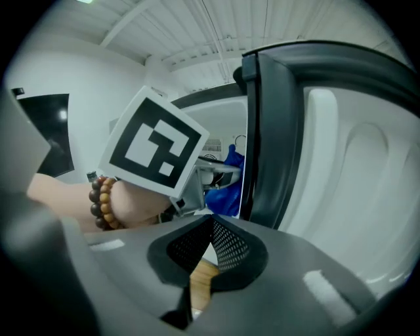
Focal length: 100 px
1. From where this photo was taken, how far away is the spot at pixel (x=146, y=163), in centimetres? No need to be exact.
8 cm
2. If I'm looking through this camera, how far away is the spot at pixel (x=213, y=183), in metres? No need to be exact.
0.14 m
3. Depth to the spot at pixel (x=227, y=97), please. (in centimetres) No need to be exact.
11 cm
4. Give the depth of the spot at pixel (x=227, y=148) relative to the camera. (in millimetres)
352 mm
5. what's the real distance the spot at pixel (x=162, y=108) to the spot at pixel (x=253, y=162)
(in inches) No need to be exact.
3 in
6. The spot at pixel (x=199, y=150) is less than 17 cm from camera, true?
Yes
